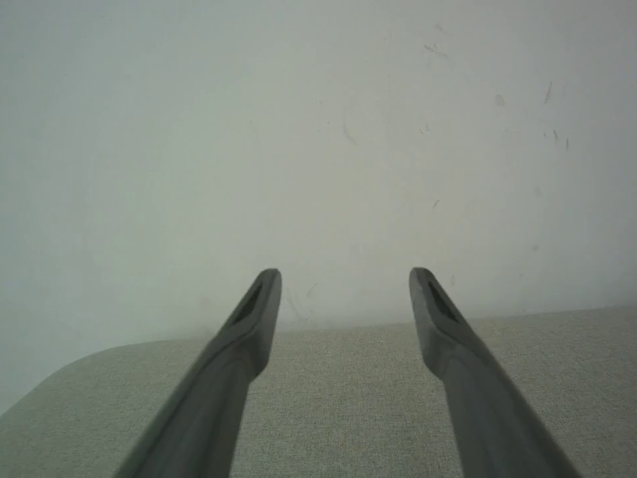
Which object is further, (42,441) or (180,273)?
(180,273)

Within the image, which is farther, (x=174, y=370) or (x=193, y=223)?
(x=193, y=223)

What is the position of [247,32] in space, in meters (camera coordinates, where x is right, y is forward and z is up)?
(-0.086, 0.393, 0.250)

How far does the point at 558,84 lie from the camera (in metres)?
0.371

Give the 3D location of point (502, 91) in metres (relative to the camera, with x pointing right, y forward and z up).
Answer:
(0.231, 0.382, 0.188)

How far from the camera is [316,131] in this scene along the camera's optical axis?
0.425 m

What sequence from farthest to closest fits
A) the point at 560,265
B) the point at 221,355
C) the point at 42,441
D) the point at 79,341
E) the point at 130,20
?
the point at 79,341 > the point at 560,265 > the point at 130,20 > the point at 42,441 > the point at 221,355

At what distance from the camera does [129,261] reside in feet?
1.721

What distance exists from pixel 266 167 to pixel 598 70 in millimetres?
448

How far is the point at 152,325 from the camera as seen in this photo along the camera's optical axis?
567 mm

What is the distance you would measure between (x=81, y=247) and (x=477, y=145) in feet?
1.944

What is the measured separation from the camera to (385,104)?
40.4 cm

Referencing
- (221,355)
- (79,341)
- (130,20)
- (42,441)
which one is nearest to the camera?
(221,355)

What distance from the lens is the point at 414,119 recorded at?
1.332 ft

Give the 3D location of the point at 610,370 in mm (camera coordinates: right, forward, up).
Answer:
(264, 263, -120)

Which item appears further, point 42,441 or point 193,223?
point 193,223

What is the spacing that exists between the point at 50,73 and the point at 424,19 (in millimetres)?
476

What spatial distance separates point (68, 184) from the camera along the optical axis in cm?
48.5

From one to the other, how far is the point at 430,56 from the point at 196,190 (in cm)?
35.6

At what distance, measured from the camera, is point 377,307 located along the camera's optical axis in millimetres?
517

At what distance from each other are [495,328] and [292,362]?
0.233 meters

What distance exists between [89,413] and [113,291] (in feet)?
0.809

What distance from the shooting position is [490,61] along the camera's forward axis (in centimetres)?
37.2
